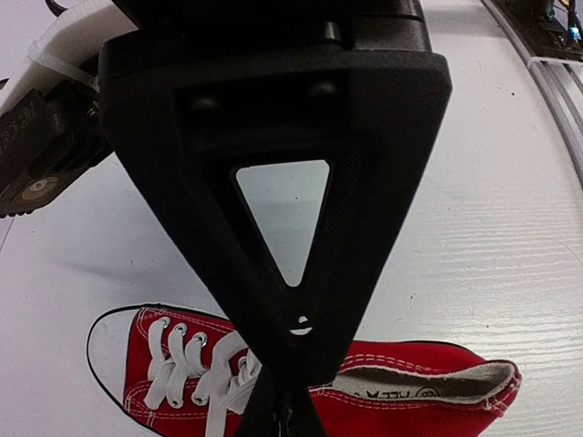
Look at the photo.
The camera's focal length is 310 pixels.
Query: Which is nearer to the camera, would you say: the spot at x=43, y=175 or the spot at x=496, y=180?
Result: spot at x=43, y=175
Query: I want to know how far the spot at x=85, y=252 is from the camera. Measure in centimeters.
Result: 27.5
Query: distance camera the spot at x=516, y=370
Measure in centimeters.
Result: 7.7
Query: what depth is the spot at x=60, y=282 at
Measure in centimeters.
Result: 26.7
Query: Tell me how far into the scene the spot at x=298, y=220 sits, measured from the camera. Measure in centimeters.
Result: 22.2
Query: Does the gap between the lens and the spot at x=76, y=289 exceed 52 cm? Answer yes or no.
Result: No.
